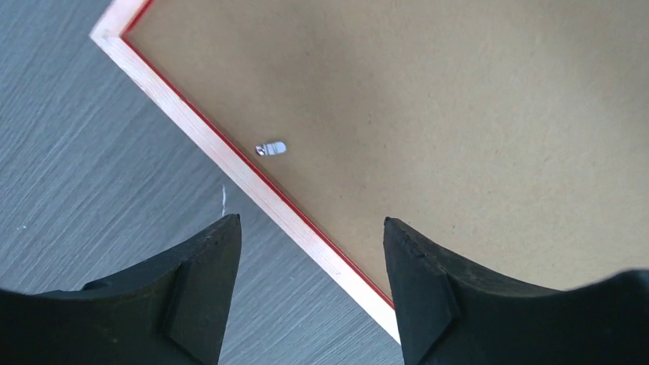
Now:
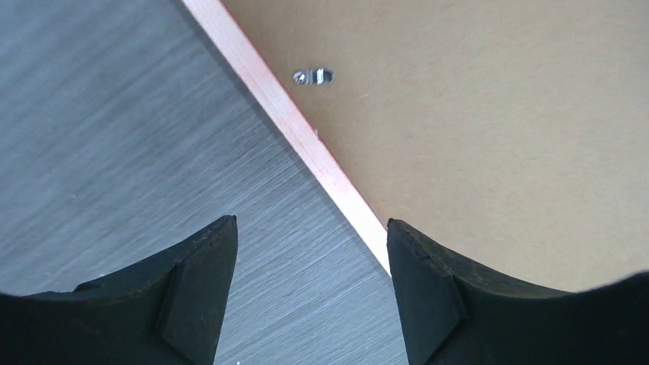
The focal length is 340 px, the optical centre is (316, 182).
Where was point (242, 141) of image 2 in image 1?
hidden
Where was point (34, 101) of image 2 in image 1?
[58, 239]
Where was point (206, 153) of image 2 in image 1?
hidden
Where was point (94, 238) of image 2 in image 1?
hidden
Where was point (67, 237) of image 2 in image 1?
hidden
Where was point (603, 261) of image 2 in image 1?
hidden
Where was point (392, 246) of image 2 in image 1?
on the gripper
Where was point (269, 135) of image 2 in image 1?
hidden
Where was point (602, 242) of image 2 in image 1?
hidden
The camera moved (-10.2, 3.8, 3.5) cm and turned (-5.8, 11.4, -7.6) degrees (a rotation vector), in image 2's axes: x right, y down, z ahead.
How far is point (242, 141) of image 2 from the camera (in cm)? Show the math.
In image 1: hidden, so can't triangulate
Estimated depth ≈ 21.4 cm
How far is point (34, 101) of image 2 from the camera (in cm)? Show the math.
In image 1: (58, 239)
Lens distortion: small
Corrected for the turn = (58, 239) rotated by (5.8, -11.4, 7.6) degrees = (-71, 166)
Parallax in x = -71 − 34 = -105 px
Pixels from centre = -71 − 316 = -387 px
Depth = (focal length × move right − pixels from centre × move ahead) / parallax = (340 × (-10.2) − (-387) × 3.5) / (-105) = (-3468 − (-1354.5)) / (-105) = -2113.5 / (-105) = 20.1 cm
